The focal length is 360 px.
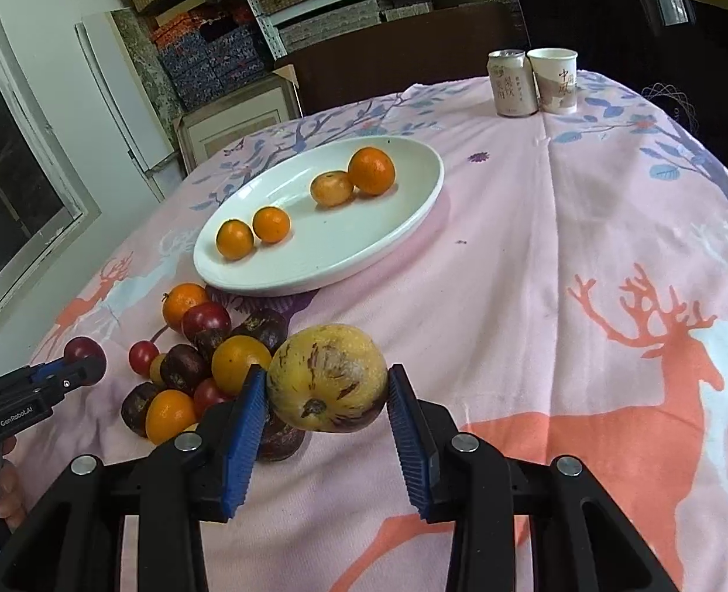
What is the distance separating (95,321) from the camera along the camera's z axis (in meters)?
0.36

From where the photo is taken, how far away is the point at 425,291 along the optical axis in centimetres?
24.8

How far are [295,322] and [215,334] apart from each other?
0.06 meters

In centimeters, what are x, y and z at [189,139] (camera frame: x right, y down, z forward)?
(-78.4, -71.3, 139.1)

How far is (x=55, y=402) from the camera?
0.568 feet

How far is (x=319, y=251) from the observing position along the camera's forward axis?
0.31m

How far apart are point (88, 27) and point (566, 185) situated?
70.14 inches

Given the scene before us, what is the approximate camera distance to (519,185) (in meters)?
0.30

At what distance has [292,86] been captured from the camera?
3.827 ft

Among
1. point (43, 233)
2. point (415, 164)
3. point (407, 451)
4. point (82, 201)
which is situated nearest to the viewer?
point (407, 451)

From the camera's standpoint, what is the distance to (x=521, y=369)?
180mm

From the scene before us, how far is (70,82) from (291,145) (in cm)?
123.3

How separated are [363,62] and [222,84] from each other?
2.266 ft

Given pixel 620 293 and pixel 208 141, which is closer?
pixel 620 293

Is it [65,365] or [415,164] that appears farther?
[415,164]

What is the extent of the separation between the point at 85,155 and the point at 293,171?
1258 mm

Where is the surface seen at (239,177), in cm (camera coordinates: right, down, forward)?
(-21.0, -20.1, 56.3)

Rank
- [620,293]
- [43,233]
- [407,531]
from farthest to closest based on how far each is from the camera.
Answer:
[43,233] → [620,293] → [407,531]

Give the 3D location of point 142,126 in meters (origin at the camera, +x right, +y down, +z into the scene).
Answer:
(-0.985, -0.765, 1.270)

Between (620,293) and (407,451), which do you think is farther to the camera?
(620,293)

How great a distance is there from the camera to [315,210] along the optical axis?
1.202ft

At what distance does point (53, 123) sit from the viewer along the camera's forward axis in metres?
0.88

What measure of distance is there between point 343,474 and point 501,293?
0.15 metres
